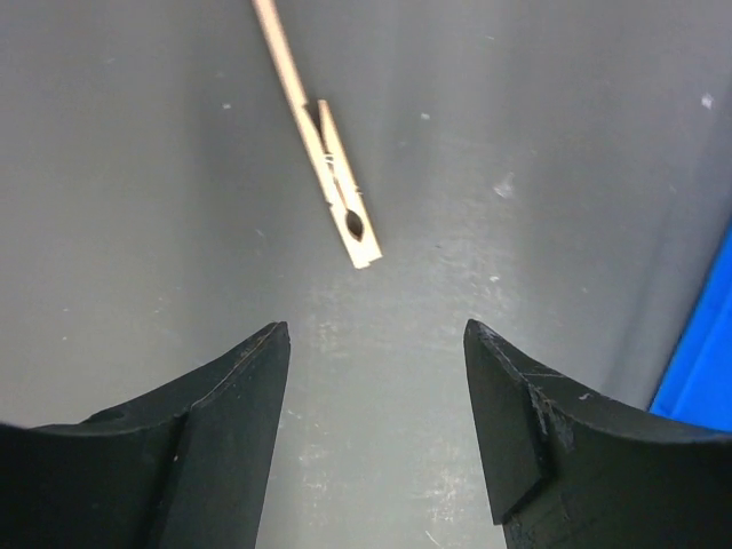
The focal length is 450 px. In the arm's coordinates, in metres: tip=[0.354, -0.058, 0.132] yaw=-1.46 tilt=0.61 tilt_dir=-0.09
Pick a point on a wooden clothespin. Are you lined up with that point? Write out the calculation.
Wooden clothespin: at (321, 142)
Going straight down, the gripper lands at: (351, 258)
Offset right in the picture ≈ -0.014 m
Offset up in the picture ≈ 0.063 m
Picture right, in the arm's axes = (cos(yaw), sin(yaw)) = (cos(-1.46), sin(-1.46)) = (0.111, -0.994)
Picture up, in the arm's axes = (-sin(yaw), cos(yaw)) = (0.994, 0.111)
Move = offset right × picture right + offset up × picture up = -0.014 × (0.111, -0.994) + 0.063 × (0.994, 0.111) = (0.061, 0.021) m
New position = tip + move = (0.354, -0.058) + (0.061, 0.021) = (0.415, -0.037) m
Distance to move = √(0.061² + 0.021²) = 0.065 m
Lined up (within 0.02 m)? 0.065 ≥ 0.02, so no
